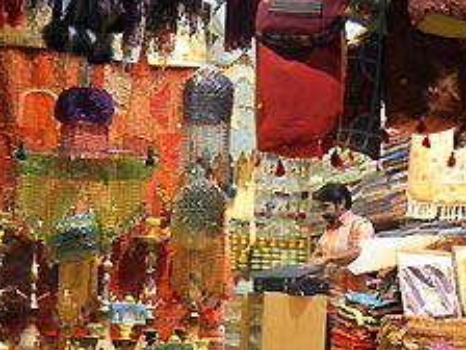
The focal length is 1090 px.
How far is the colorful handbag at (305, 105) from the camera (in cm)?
328.7
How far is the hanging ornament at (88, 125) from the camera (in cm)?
514.5
